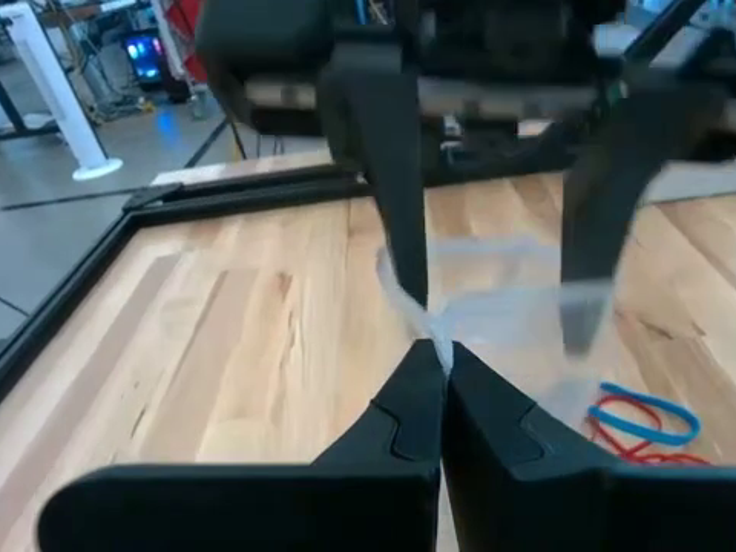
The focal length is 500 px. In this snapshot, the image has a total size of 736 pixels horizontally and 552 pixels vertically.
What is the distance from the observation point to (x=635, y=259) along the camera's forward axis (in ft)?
1.35

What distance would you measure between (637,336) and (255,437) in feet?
0.90

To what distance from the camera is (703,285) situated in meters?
0.37

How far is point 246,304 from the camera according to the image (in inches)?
18.12

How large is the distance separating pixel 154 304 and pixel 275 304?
0.416ft

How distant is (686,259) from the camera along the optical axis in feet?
1.31

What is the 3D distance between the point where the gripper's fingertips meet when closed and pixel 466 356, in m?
0.01

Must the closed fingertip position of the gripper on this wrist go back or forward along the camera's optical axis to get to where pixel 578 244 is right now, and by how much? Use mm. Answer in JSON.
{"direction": "forward", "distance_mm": 40}

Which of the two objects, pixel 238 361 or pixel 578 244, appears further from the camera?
pixel 238 361

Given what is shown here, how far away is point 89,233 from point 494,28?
2.82 meters

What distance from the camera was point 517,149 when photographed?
584mm

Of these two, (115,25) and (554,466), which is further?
(115,25)

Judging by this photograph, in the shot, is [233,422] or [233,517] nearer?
[233,517]

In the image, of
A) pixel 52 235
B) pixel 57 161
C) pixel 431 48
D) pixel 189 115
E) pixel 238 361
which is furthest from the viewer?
pixel 189 115

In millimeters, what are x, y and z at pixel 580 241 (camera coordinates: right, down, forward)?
(65, -11, 148)

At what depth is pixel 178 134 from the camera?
379.6 centimetres

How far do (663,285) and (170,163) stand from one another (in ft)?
10.99

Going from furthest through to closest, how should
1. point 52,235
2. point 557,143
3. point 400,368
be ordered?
point 52,235 > point 557,143 > point 400,368

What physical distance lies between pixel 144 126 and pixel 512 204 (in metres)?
4.27

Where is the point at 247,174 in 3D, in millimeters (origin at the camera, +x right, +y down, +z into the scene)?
(-162, -138, 684)

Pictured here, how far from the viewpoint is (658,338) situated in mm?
338

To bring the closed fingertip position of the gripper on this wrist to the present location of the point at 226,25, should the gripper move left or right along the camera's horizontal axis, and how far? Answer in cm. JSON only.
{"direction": "left", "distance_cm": 5.6}

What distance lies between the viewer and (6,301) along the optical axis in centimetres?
210.7

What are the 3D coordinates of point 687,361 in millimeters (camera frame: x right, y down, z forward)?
(213, 57, 317)

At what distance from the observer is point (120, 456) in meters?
0.34

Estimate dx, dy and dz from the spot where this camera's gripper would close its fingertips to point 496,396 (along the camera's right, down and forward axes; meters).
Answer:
(0.004, -0.001, -0.032)

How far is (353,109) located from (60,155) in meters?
4.38
